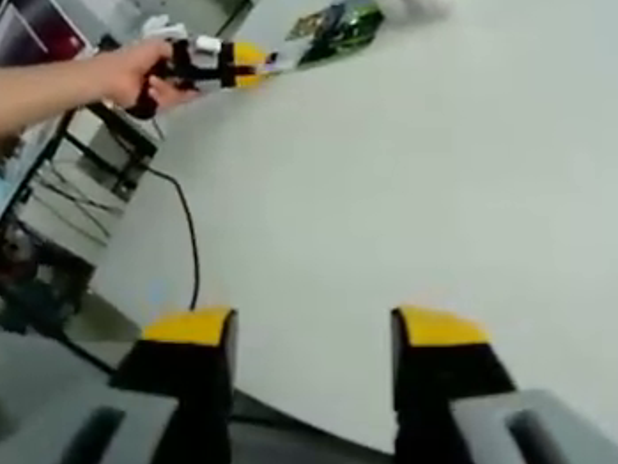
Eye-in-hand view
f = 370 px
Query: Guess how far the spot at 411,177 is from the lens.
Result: around 9.9 in
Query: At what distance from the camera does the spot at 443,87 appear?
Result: around 10.6 in
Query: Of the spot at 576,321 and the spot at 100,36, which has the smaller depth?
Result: the spot at 576,321
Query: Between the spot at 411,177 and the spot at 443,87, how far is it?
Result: around 3.4 in
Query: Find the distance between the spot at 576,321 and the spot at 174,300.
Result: around 13.0 in
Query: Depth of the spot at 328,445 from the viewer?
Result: around 7.7 in
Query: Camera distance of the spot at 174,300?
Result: around 13.7 in
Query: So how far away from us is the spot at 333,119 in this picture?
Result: around 13.2 in
